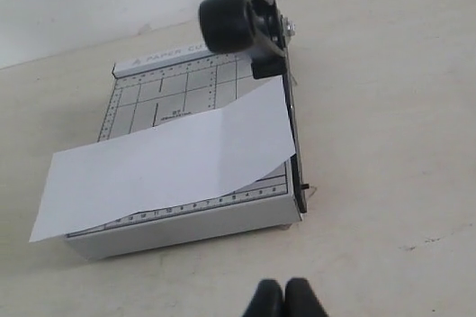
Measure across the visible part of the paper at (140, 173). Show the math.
True size ~ 21.2 cm
Endpoints: (39, 208), (289, 123)
Size in the image = sqrt((289 - 39)**2 + (208 - 123)**2) = 264 px
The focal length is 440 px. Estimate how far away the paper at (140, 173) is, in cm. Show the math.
Distance = focal length * true size / size in the image = 440 * 21.2 / 264 = 35.3 cm
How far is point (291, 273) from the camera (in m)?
0.315
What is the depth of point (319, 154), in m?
0.381
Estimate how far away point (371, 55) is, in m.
0.451
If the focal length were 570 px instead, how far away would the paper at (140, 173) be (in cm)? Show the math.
Distance = focal length * true size / size in the image = 570 * 21.2 / 264 = 45.8 cm
